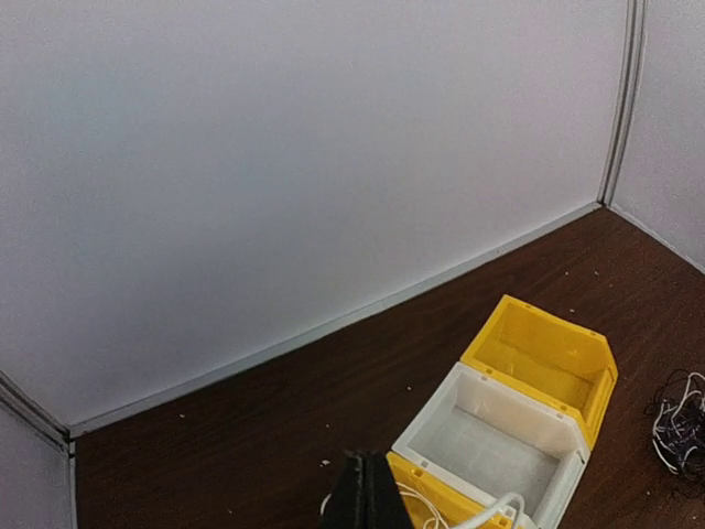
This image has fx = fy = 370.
Camera-wise, the spot at (346,421) or the spot at (73,84), which is closer?
the spot at (73,84)
Camera-to-spot at (300,283) range (centimeters)?
roughly 49.9 cm
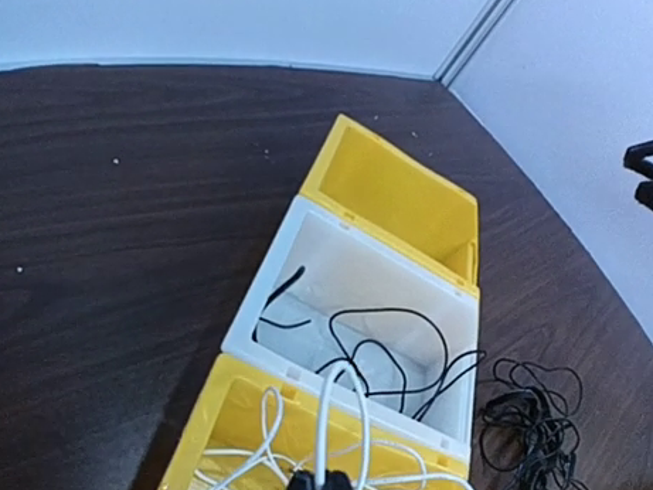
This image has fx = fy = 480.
Camera-wise, the spot at (469,428) or the spot at (179,77), which is closer?
the spot at (469,428)
Camera-to-spot at (259,400) range (centimeters)?
roughly 20.6 cm
